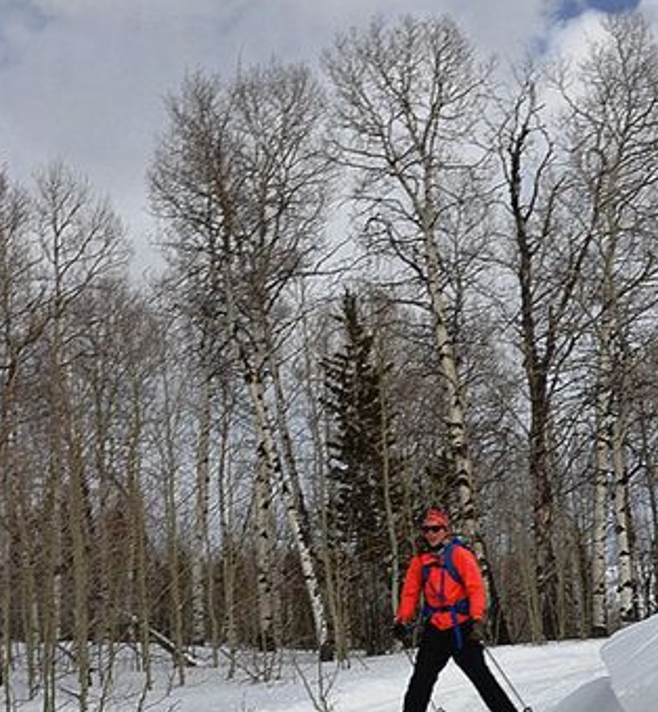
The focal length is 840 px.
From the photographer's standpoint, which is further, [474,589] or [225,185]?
[225,185]

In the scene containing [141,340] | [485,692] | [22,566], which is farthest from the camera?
[141,340]

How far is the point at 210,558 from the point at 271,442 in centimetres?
1024

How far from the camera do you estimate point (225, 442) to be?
27784 mm

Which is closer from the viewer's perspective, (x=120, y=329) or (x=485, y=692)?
(x=485, y=692)

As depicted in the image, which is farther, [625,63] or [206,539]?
[206,539]

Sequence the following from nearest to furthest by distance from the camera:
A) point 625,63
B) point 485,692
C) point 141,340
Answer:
point 485,692, point 625,63, point 141,340

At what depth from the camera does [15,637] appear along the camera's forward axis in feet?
83.6

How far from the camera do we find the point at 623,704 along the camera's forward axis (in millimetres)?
5052

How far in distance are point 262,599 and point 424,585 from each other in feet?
43.5

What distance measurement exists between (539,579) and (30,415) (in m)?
11.0

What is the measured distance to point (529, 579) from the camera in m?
18.9

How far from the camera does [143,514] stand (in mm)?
14839

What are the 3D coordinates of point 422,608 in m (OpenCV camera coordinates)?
(0.86, 2.33, 7.50)

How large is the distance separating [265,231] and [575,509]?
19.3 metres

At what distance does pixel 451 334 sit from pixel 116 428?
299 inches

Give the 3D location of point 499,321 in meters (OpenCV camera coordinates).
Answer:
(4.04, -0.81, 19.68)

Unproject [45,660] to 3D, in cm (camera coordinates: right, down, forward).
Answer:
(-392, 424, 1169)

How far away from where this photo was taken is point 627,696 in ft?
16.5

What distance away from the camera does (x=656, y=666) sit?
507 cm

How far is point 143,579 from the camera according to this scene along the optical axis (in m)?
14.5

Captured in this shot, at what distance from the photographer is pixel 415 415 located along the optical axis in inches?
1000

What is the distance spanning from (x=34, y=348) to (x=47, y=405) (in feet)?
21.1
